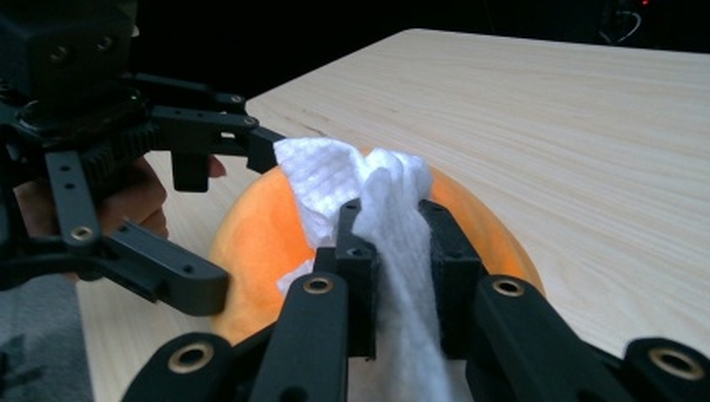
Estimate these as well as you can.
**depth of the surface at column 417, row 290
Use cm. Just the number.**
7.9

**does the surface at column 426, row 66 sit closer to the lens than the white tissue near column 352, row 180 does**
nope

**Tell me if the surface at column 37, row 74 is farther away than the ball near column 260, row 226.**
yep

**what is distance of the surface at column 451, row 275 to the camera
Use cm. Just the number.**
7.5

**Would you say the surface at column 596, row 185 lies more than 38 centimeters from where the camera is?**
nope

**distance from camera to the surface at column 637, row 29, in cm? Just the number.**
147.1

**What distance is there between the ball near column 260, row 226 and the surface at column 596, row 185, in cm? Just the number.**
25.2

